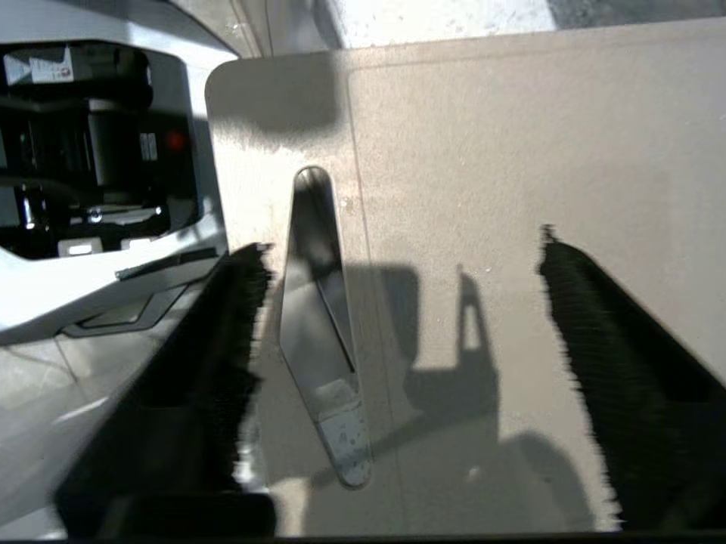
1. distance from camera to the cut-out at (320, 301) (inches)?
8.9 in
2. In this image, which is closer: point (439, 87) or point (127, 109)?
Point (439, 87)
3. Depth to point (572, 515), please. Give it in inches.
9.1 in
4. What is the true 3D distance from point (559, 437) to point (439, 87) (inches)?
6.8 in
5. How far from the camera would you say point (559, 437) is (inches)?
9.0 in
6. From the camera, how far is point (491, 44) (inches)?
8.5 in
7. the depth at point (335, 141) (inches)?
8.3 in
